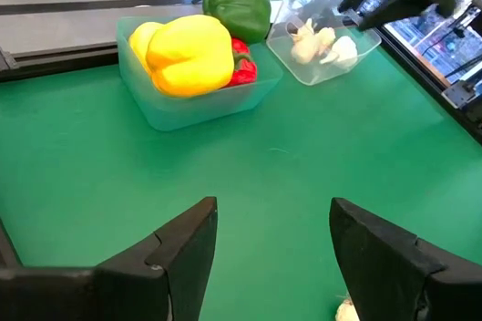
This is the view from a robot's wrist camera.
Centering the claw on the small green pepper means moving it 6mm left and 105mm up.
In the left-right direction, the teal bin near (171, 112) is displaced from the claw by 83mm left.
Ignoring sideways offset, the small green pepper is ahead of the fingertips along the tool axis by 298mm.
